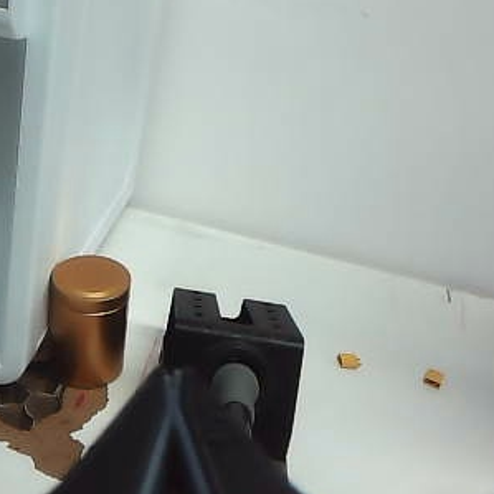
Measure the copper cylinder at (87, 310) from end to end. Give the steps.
Physical size: about 7.6 cm
Edges: (83, 387), (91, 257)
Apparent size = sqrt((91 - 83)^2 + (387 - 257)^2) = 130 px
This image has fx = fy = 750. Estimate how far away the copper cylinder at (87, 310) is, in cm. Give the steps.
Distance = focal length * physical size / apparent size = 750 * 7.6 / 130 = 43.8 cm
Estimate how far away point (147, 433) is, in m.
0.085
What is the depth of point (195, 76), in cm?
59.0
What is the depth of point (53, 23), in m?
0.334
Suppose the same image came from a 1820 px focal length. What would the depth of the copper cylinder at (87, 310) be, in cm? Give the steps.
Distance = focal length * physical size / apparent size = 1820 * 7.6 / 130 = 106.4 cm
